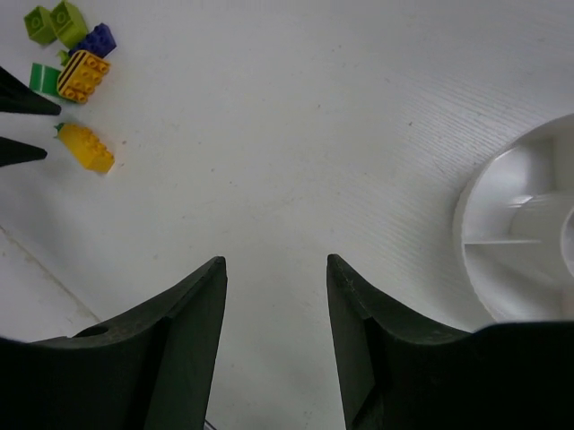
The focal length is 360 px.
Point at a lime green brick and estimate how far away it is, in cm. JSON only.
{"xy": [68, 24], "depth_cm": 42.6}
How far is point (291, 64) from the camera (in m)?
0.352
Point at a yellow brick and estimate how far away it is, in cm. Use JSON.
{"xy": [84, 145], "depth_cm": 40.5}
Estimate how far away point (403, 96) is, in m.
0.316
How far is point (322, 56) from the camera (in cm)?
34.1
